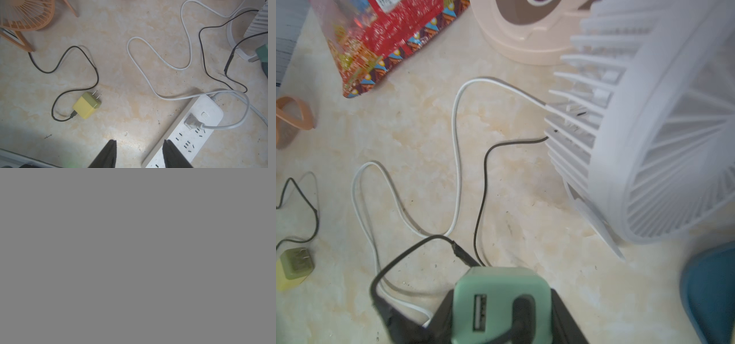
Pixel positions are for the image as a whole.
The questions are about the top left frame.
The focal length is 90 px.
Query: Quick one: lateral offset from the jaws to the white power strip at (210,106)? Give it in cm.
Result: right: 17.0 centimetres
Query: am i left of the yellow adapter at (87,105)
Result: no
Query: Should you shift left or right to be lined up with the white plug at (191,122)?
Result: right
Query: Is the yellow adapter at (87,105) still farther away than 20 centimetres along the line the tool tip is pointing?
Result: no
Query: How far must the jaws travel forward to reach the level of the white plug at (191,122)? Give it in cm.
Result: about 8.1 centimetres
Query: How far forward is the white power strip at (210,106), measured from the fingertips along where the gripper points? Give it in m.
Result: about 0.107 metres
